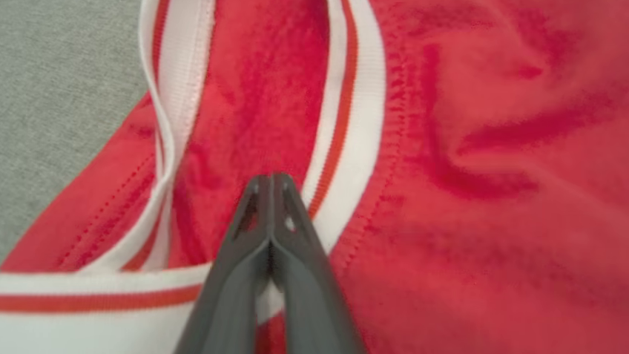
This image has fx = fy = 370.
How far is the spot at x=61, y=112 from where the picture was taken?
about 13.0 cm
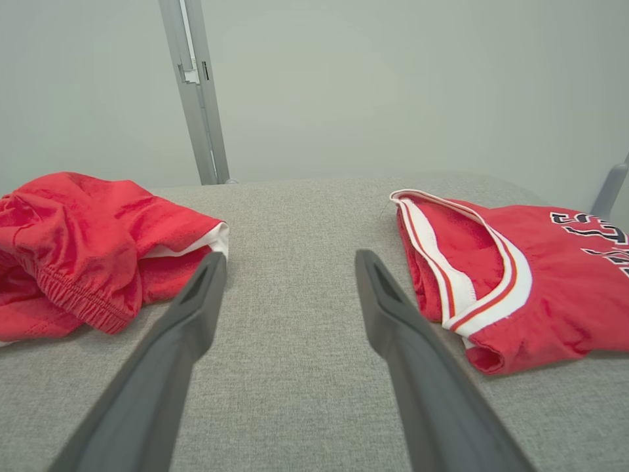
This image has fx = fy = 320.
How far is the spot at x=222, y=410 from where the picture was taken?
about 18.5 cm
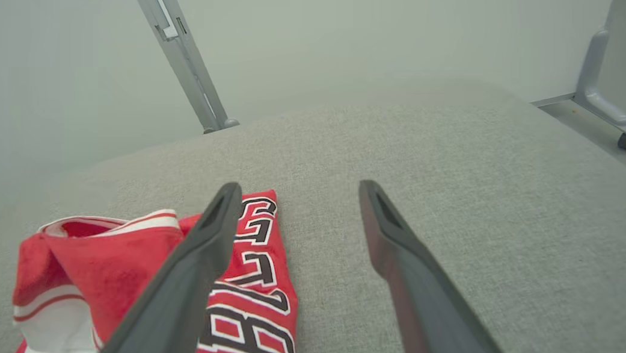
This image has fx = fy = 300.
How far is the spot at x=92, y=281 from where the picture was taken?
about 15.6 cm
